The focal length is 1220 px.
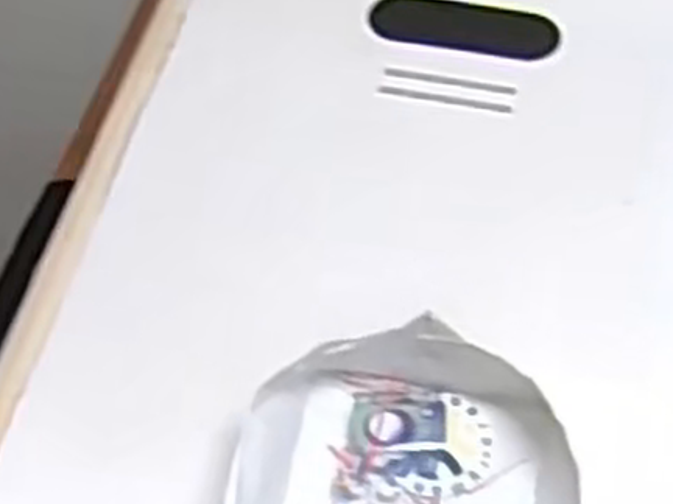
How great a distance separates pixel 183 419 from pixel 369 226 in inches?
6.26

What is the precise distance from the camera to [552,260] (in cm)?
69.4

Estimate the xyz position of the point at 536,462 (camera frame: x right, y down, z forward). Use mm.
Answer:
(100, 106, 599)

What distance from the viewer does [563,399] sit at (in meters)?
0.647

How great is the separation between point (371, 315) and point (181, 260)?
113 mm

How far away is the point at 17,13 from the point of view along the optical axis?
2.385m

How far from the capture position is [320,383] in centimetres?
63.3

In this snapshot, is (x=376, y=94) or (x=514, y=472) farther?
(x=376, y=94)

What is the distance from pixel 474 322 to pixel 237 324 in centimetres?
13.4

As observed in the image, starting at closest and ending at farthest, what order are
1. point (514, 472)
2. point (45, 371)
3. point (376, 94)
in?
point (514, 472) → point (45, 371) → point (376, 94)

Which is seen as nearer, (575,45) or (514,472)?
(514,472)

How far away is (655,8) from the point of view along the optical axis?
0.784 meters

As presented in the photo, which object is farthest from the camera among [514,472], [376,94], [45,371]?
[376,94]

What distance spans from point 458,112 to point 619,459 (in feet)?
0.814

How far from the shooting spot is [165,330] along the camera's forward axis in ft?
2.261

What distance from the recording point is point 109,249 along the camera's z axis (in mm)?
713

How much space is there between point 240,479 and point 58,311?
0.180m

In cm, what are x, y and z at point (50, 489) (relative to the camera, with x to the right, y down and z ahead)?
(-14.8, 12.4, 64.2)

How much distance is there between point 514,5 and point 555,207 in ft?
0.536

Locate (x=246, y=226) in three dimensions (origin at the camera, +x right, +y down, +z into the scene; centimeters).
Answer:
(-5.1, -1.4, 72.6)

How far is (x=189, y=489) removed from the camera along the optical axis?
648 millimetres

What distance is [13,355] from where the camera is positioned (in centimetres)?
67.9

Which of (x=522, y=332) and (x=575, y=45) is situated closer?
(x=522, y=332)
